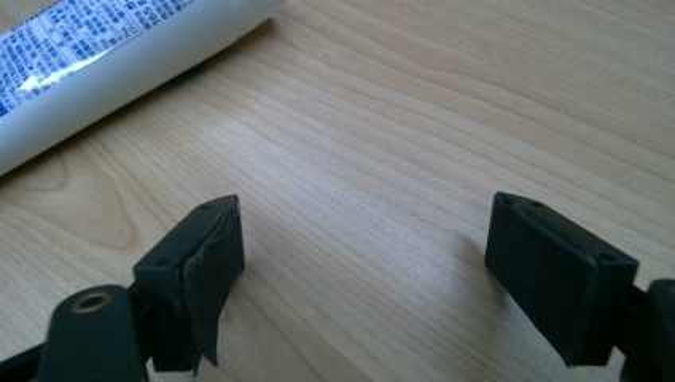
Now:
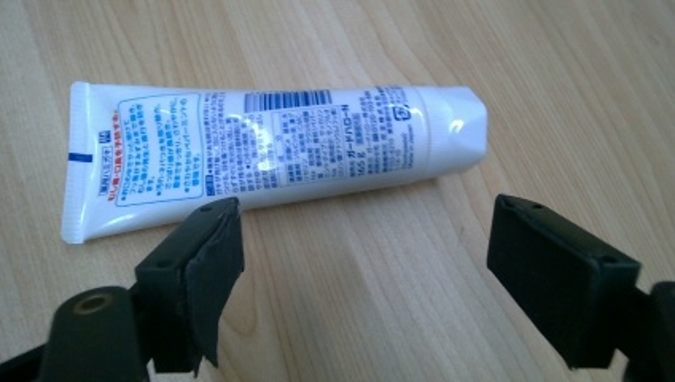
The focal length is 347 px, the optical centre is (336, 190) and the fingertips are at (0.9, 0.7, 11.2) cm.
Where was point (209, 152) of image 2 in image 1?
out of view
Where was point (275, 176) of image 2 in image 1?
[63, 61]
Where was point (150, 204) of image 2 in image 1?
out of view
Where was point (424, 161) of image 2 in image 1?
out of view
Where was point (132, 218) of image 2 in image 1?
out of view
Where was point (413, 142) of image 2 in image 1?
out of view
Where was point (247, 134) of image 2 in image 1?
[20, 44]
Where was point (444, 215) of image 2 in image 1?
[304, 56]
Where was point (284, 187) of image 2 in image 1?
[82, 69]
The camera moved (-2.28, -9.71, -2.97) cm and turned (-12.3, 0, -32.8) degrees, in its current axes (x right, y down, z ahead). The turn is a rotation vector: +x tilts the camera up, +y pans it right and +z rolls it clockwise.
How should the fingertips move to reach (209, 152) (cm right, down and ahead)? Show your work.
Same point in image 1: out of view, so can't triangulate
Depth ≈ 12.3 cm
Right of the camera = (x - centre x) * depth / focal length = (209 - 336) * 12.3 / 347 = -4.5 cm
Down from the camera = (y - centre y) * depth / focal length = (152 - 190) * 12.3 / 347 = -1.3 cm
Offset = (right, down, depth) - fingertips = (-4.5, -1.3, 12.3) - (0.9, 0.7, 11.2) = (-5.4, -2.0, 1.1) cm
If I closed now, would that point be between the fingertips? no
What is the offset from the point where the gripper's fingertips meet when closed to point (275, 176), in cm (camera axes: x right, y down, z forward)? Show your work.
Same point in image 1: (63, 61)
Lens distortion: small
Without the rotation = (63, 61) rotated by (12.3, 0, 32.8) degrees = (173, -187)
Disparity in y = -187 - 176 = -363 px
Pixels from centre = -187 - 190 = -377 px
Depth = (focal length * move down - pixels from centre * move ahead) / disparity = (347 * (-9.71) - (-377) * (-2.97)) / (-363) = (-3369.37 - 1119.69) / (-363) = -4489.06 / (-363) = 12.4 cm
Right of the camera = (x - centre x) * depth / focal length = (275 - 336) * 12.4 / 347 = -2.2 cm
Down from the camera = (y - centre y) * depth / focal length = (176 - 190) * 12.4 / 347 = -0.5 cm
Offset = (right, down, depth) - fingertips = (-2.2, -0.5, 12.4) - (0.9, 0.7, 11.2) = (-3.1, -1.2, 1.2) cm
If I closed now, would that point be between the fingertips? maybe
